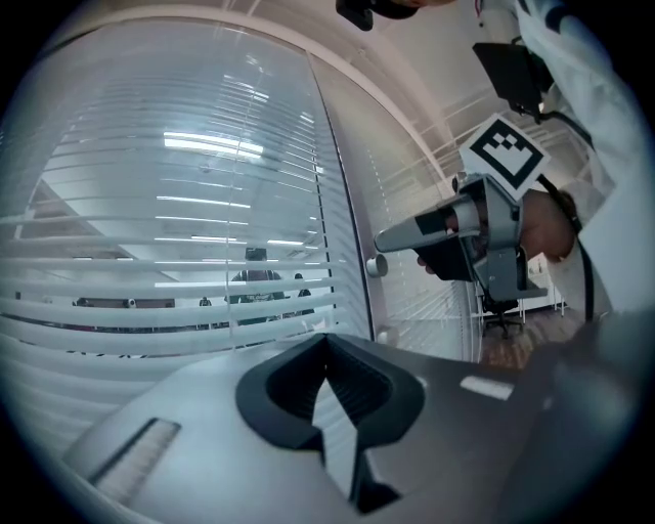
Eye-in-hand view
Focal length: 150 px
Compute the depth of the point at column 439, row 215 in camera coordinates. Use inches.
4.6 in.
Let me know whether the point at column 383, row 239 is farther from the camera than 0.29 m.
No.
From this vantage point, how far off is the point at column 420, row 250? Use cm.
15.9 cm.
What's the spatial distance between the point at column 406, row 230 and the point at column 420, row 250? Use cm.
3.9 cm.
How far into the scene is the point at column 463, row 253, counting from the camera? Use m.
0.135 m.
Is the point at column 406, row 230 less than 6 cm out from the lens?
No.
